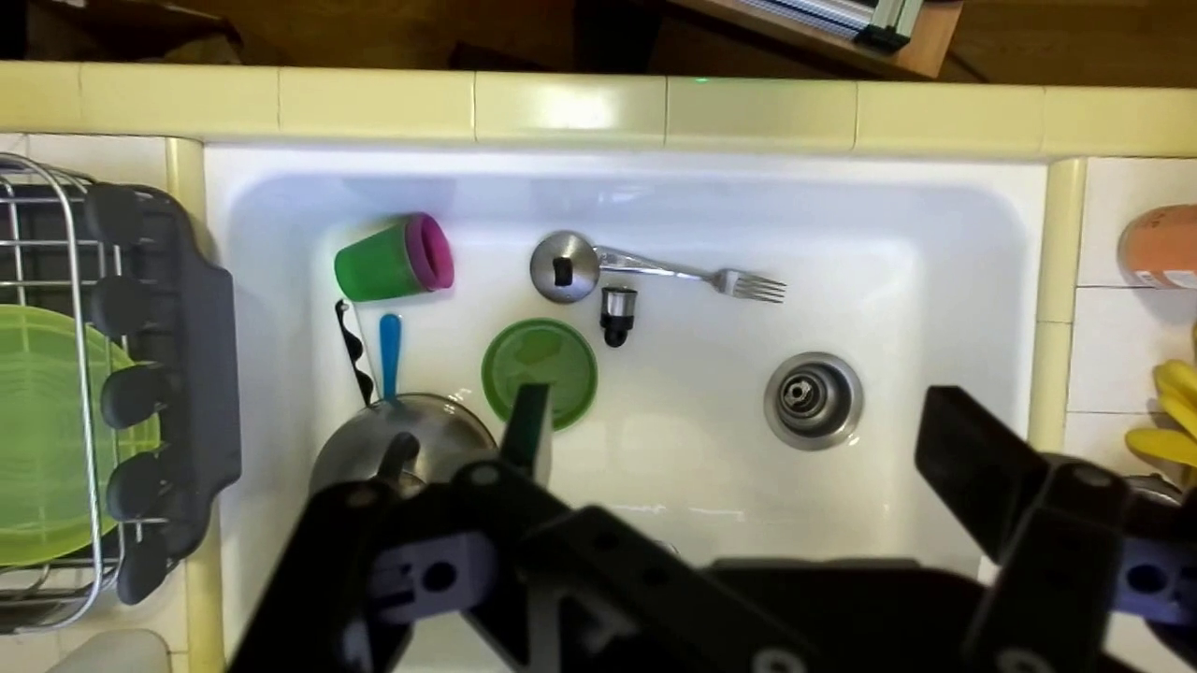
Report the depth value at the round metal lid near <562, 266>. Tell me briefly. Its depth is about 28.6 inches.
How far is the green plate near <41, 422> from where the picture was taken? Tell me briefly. It's about 20.2 inches away.
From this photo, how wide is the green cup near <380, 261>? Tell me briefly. I'd say 2.8 inches.
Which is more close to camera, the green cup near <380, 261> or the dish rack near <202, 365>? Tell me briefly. I'd say the dish rack.
